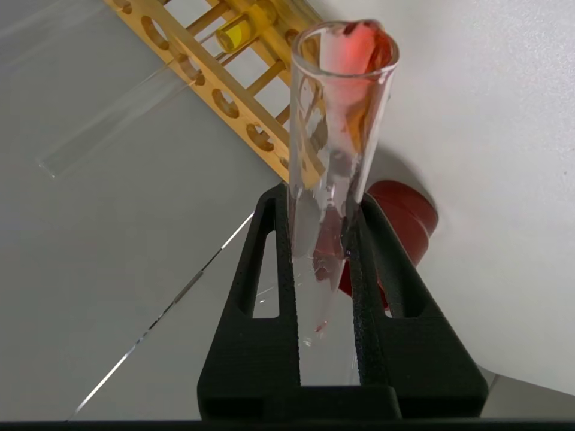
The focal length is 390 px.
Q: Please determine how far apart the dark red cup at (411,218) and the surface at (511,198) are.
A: Approx. 7.5 cm.
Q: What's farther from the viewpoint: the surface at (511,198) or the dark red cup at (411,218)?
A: The dark red cup at (411,218).
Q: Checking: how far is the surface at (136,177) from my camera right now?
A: Approx. 41.8 cm.
